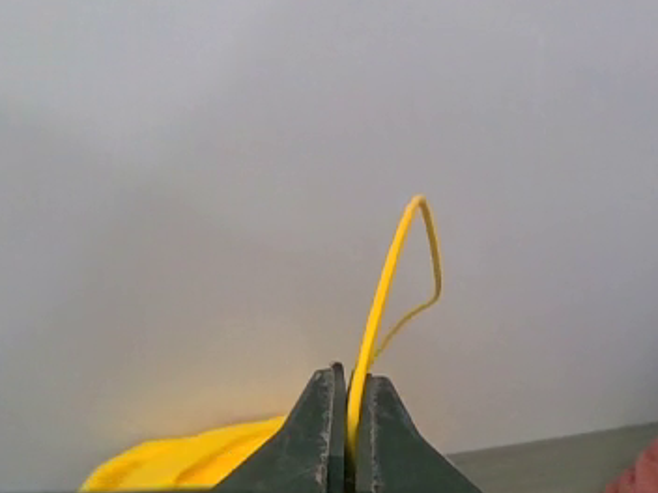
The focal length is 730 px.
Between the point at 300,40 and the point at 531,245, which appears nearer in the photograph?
the point at 300,40

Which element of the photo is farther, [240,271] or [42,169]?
[240,271]

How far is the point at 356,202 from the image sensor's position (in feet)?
2.012

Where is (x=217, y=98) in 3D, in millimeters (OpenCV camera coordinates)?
(-82, -109, 558)

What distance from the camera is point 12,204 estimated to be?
589 millimetres

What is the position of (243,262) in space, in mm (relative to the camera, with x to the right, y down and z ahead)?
(-72, 14, 636)

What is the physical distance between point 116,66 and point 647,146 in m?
0.426

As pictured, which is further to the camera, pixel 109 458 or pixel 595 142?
pixel 109 458

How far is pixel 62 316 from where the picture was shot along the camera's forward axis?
2.132ft

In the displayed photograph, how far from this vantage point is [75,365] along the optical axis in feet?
2.229

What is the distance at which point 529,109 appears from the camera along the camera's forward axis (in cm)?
58.1

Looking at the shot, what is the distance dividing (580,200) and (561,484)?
0.313 m

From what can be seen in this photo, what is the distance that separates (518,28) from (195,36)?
23.5 cm

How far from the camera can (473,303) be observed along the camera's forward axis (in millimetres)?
679

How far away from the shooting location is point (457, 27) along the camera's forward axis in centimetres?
54.3

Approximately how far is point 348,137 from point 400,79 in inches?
2.36

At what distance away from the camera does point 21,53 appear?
1.743 feet

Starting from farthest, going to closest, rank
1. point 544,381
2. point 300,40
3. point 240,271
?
point 544,381 → point 240,271 → point 300,40

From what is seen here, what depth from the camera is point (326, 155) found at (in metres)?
0.589

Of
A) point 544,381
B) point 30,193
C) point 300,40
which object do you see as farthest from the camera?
point 544,381

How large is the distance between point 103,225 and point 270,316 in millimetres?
164

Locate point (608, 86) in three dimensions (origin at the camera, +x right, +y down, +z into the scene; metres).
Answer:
(0.221, -0.126, 0.576)

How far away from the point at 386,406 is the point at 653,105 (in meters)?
0.552
